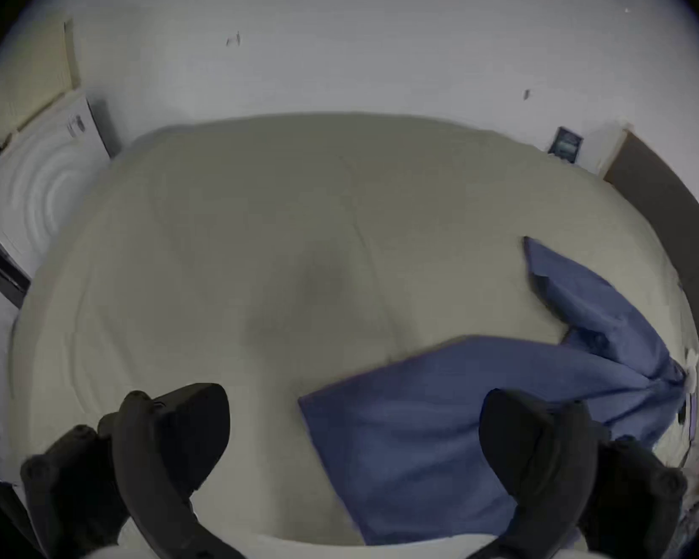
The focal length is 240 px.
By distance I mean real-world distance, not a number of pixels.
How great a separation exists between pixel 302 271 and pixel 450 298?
0.159 meters

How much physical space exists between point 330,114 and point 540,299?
2.228ft

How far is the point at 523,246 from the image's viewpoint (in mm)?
296

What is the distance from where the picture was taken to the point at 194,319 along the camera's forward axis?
0.697ft

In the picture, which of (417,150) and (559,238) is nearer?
(559,238)

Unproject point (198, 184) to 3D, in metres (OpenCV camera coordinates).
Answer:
(-0.267, -0.166, 0.348)

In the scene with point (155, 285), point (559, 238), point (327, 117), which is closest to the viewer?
point (155, 285)

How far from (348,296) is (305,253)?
0.238 feet

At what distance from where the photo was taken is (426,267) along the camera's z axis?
262 millimetres

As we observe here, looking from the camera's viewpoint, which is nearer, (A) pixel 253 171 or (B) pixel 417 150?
(A) pixel 253 171

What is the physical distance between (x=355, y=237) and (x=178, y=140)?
2.084 ft

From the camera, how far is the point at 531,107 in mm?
547

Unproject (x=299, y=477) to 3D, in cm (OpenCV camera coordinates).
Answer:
(-4.1, 15.5, 14.4)

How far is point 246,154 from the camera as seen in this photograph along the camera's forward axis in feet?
1.343

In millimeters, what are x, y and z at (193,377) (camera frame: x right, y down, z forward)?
(-145, 90, 181)

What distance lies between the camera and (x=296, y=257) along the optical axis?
261mm

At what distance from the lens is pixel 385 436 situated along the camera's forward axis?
16.1cm

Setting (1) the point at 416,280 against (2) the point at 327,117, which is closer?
(1) the point at 416,280

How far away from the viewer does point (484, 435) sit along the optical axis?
0.070 metres

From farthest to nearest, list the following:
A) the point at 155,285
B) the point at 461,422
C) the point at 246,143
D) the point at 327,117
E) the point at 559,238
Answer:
the point at 327,117
the point at 246,143
the point at 559,238
the point at 155,285
the point at 461,422

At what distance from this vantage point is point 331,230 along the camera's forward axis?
11.33 inches

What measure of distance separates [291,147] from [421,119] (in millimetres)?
433

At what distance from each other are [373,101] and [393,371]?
76.4cm
